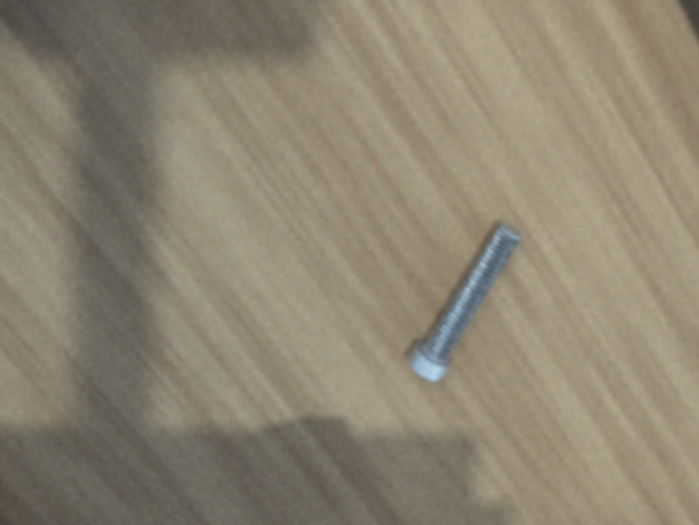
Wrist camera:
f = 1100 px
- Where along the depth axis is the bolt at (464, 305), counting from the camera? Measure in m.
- 0.205 m
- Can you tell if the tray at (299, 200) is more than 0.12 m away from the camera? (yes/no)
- yes
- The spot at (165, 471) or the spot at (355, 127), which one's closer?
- the spot at (355, 127)
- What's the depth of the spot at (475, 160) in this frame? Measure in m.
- 0.199 m
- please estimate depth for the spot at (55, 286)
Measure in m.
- 0.218 m
